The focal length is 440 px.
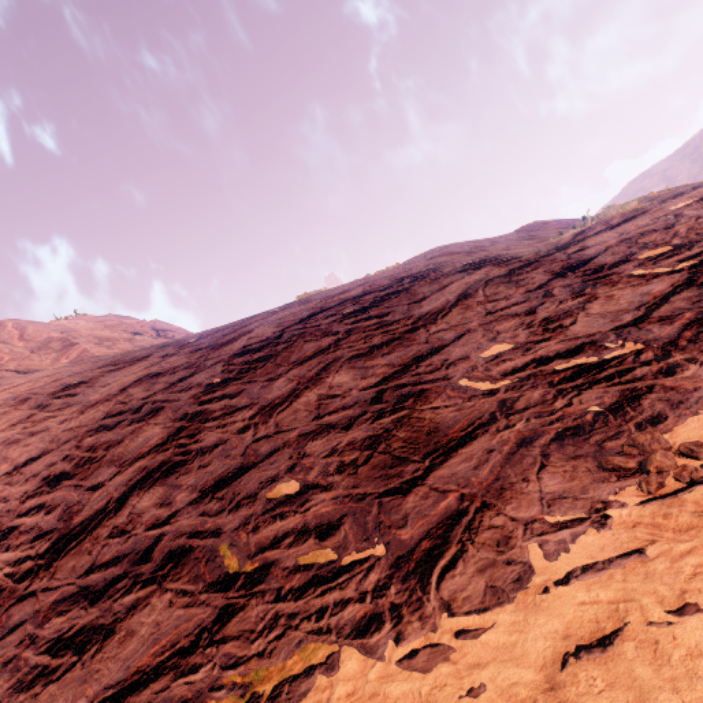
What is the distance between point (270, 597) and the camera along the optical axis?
10.1 ft

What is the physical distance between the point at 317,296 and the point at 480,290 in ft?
16.3

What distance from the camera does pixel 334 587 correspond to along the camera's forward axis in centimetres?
292

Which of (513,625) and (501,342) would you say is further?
(501,342)

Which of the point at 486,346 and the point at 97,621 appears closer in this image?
the point at 97,621

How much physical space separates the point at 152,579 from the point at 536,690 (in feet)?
11.3

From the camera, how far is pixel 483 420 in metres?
4.09

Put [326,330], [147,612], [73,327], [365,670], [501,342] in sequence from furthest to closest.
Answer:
[73,327], [326,330], [501,342], [147,612], [365,670]

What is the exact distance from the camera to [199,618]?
10.3 ft

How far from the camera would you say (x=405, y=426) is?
4585mm

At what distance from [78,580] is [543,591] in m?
4.52

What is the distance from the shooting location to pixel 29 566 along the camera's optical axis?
4806 millimetres

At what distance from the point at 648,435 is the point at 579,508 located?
687mm

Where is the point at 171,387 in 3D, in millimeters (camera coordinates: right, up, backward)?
(-3514, -728, -8236)

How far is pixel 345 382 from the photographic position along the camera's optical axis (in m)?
6.16

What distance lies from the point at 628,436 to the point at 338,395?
11.3ft

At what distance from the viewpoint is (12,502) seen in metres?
6.30

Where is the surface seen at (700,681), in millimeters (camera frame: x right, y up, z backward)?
(1140, -1089, -1446)

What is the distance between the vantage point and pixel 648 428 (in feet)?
10.2

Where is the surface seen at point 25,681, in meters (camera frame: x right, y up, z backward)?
(-2.63, -2.67, -3.15)

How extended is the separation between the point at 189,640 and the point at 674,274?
637 cm

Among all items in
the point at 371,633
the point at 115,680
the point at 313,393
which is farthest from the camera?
the point at 313,393
